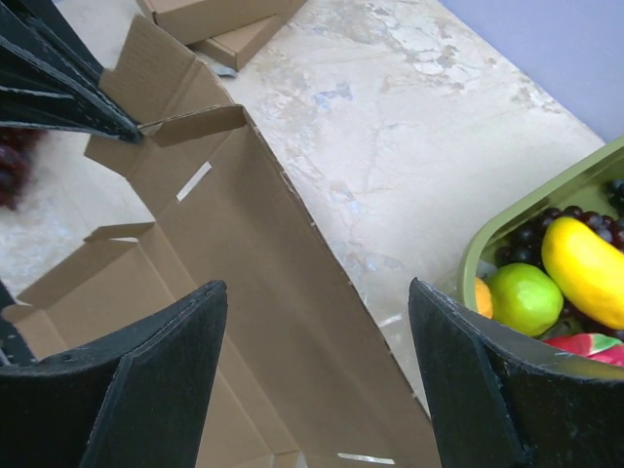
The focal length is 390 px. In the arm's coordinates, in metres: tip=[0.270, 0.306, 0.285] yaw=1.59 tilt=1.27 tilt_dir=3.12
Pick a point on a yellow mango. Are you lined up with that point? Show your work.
Yellow mango: pixel (583, 263)
Where the gripper would land if it went straight down: (306, 314)
Offset right in the picture ≈ 0.254 m
Offset up in the picture ≈ 0.069 m
Picture right, in the arm's axes = (cos(yaw), sin(yaw)) = (cos(1.59), sin(1.59)) = (-0.019, 1.000)
Picture up, in the arm's axes = (-sin(yaw), cos(yaw)) = (-1.000, -0.019)
Move = offset right * picture right + offset up * picture up = 0.254 * (-0.019, 1.000) + 0.069 * (-1.000, -0.019) = (-0.074, 0.253) m
New position = tip + move = (0.270, 0.306) + (-0.074, 0.253) = (0.196, 0.559) m
Distance to move = sqrt((-0.074)^2 + 0.253^2) = 0.264 m
Lined up (within 0.02 m)? 0.264 >= 0.02, so no
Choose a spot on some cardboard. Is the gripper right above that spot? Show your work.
Cardboard: pixel (310, 392)
Where the gripper would land if it went straight down: (306, 314)
Offset right in the picture ≈ 0.006 m
Offset up in the picture ≈ -0.037 m
Picture right, in the arm's axes = (cos(yaw), sin(yaw)) = (cos(1.59), sin(1.59)) = (-0.019, 1.000)
Picture up, in the arm's axes = (-sin(yaw), cos(yaw)) = (-1.000, -0.019)
Move = offset right * picture right + offset up * picture up = 0.006 * (-0.019, 1.000) + (-0.037) * (-1.000, -0.019) = (0.037, 0.007) m
New position = tip + move = (0.270, 0.306) + (0.037, 0.007) = (0.307, 0.313) m
Distance to move = sqrt(0.037^2 + 0.007^2) = 0.038 m
Lined up (within 0.02 m)? 0.038 >= 0.02, so no
